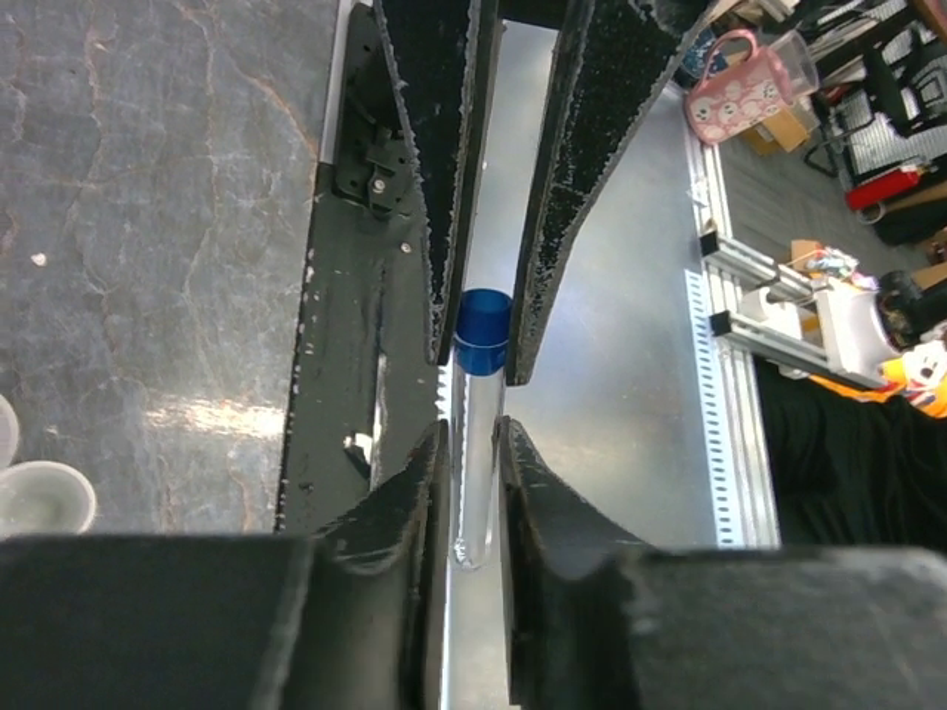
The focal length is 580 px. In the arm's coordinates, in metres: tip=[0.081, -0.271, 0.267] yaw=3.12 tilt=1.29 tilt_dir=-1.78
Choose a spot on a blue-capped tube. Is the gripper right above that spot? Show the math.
Blue-capped tube: at (481, 336)
Spot straight below the gripper: (245, 510)
Offset right in the image ≈ -0.020 m (as if seen from straight overhead; perspective puts the point's pixel right of the landing spot)
Offset up in the image ≈ 0.010 m
Image right, in the arm's axes = (cos(yaw), sin(yaw)) = (cos(3.12), sin(3.12)) = (-1.000, 0.022)
Image up, in the arm's axes = (-sin(yaw), cos(yaw)) = (-0.022, -1.000)
Move = offset right × image right + offset up × image up = -0.020 × (-1.000, 0.022) + 0.010 × (-0.022, -1.000) = (0.020, -0.010) m
Target = tip + move = (0.081, -0.271) + (0.020, -0.010) = (0.101, -0.281) m
Length of the move = √(0.020² + (-0.010)²) = 0.022 m
Lined up (within 0.02 m)? 0.022 ≥ 0.02, so no
